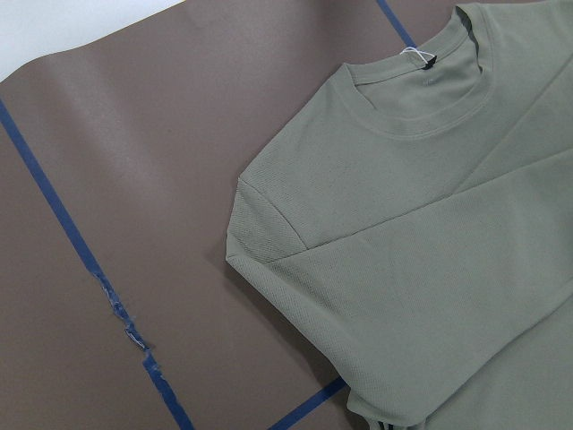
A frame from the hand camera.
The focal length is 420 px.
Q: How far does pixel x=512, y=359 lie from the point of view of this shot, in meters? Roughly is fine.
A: It's about 0.41 meters away.
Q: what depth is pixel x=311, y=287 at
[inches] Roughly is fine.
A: That's 15 inches.
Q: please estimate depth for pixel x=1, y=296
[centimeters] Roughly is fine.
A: 35 centimeters, roughly.
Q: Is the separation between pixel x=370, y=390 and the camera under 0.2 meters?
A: No
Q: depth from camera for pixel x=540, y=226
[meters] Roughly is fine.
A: It's 0.44 meters away.
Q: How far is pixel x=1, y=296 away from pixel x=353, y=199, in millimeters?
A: 326 millimeters or so.
